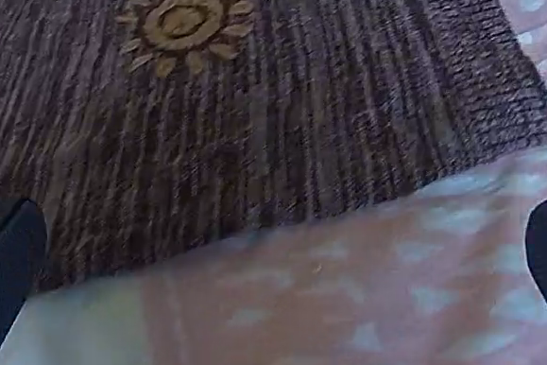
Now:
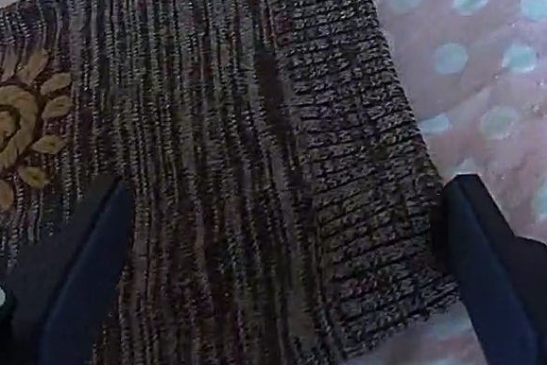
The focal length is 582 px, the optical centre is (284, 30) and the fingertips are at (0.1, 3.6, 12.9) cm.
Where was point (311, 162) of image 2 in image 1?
[445, 47]
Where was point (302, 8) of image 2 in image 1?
out of view
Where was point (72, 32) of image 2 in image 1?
out of view
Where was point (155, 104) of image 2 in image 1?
[324, 10]
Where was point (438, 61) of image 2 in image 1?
[524, 3]
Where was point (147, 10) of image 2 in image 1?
out of view
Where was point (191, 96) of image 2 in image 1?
[353, 6]
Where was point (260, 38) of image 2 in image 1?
out of view
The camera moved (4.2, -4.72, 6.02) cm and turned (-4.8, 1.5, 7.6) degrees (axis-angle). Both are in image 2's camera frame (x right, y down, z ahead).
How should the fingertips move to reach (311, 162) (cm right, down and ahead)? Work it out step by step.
In image 1: (445, 47)
Lens distortion: small
Without the rotation = (445, 47) rotated by (4.8, -1.5, -7.6) degrees = (427, -22)
Shift in y = -22 - 162 = -184 px
Pixels from centre = -22 - 30 = -52 px
Depth = (focal length * move down - pixels from centre * move ahead) / shift = (582 * (-4.72) - (-52) * 6.02) / (-184) = (-2747.04 - (-313.04)) / (-184) = -2434 / (-184) = 13.2 cm
Right of the camera = (x - centre x) * depth / focal length = (311 - 284) * 13.2 / 582 = 0.6 cm
Down from the camera = (y - centre y) * depth / focal length = (162 - 30) * 13.2 / 582 = 3.0 cm
Offset = (right, down, depth) - fingertips = (0.6, 3.0, 13.2) - (0.1, 3.6, 12.9) = (0.5, -0.6, 0.3) cm
Would closing now pinch that exact spot? maybe
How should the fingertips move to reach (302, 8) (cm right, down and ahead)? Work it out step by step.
In image 1: out of view, so can't triangulate
Depth by eye: about 16.1 cm
Right of the camera = (x - centre x) * depth / focal length = (302 - 284) * 16.1 / 582 = 0.5 cm
Down from the camera = (y - centre y) * depth / focal length = (8 - 30) * 16.1 / 582 = -0.6 cm
Offset = (right, down, depth) - fingertips = (0.5, -0.6, 16.1) - (0.1, 3.6, 12.9) = (0.4, -4.2, 3.2) cm
Would closing now pinch that exact spot? no
